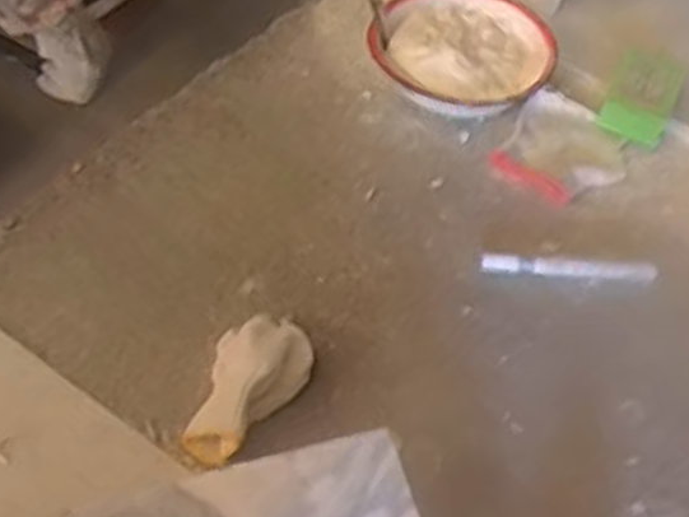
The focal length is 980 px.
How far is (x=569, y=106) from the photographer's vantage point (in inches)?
35.48

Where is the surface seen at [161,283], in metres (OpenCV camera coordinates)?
(-0.138, 0.020, 0.746)

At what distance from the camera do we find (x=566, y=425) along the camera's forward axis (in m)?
0.691

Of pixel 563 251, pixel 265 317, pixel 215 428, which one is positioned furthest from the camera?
pixel 563 251

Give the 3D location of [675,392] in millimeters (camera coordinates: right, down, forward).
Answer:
(246, 100, 719)

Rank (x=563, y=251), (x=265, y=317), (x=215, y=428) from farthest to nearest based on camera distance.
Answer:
(x=563, y=251) → (x=265, y=317) → (x=215, y=428)

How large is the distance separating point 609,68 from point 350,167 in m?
0.282

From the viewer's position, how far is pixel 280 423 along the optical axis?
0.675m

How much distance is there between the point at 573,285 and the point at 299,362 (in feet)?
0.783

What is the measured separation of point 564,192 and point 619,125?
0.096 m

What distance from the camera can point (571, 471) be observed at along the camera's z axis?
26.26 inches

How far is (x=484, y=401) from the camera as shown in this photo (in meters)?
0.702

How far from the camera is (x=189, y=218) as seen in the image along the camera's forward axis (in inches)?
31.06

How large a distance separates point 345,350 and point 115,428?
0.176 meters

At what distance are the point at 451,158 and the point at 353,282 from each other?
16.3cm

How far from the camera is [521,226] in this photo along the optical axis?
816 millimetres

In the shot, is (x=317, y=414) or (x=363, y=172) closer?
(x=317, y=414)

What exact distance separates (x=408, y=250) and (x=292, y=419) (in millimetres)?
187

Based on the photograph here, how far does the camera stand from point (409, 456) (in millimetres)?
666

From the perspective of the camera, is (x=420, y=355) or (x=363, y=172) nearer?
(x=420, y=355)

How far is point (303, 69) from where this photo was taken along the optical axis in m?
0.918

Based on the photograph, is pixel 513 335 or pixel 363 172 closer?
pixel 513 335

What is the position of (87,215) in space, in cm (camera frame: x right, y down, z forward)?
(-19.9, -3.2, 77.5)
